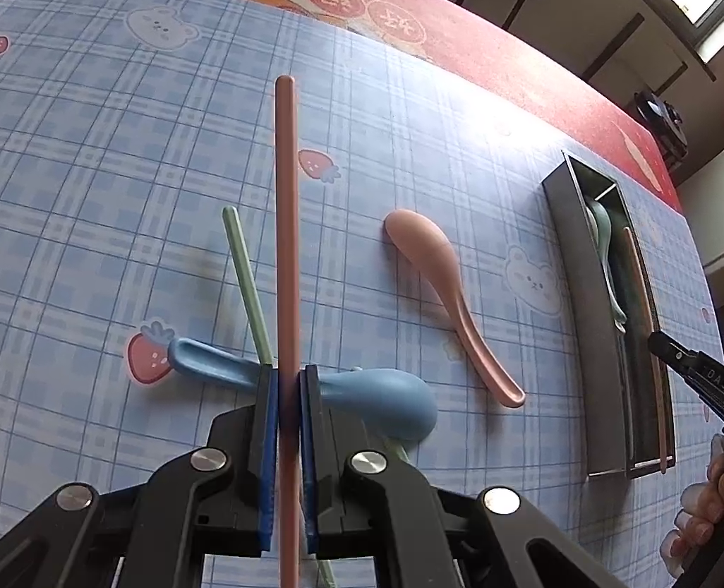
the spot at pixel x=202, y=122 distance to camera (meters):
0.247
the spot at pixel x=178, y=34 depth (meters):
0.268
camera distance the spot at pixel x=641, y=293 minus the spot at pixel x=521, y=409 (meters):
0.077
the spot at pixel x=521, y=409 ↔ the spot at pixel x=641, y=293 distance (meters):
0.190
